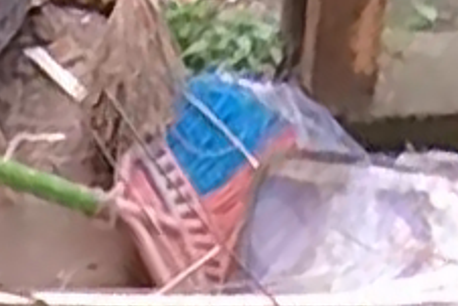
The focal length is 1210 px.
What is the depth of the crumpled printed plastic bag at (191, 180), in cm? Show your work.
Opposite edges: (253, 87), (151, 281)
True span ≈ 18.6 cm
Apparent span = √((253 - 151)² + (281 - 87)²) = 219 px
Distance from the camera = focal length × true span / apparent span = 1210 × 18.6 / 219 = 102.8 cm
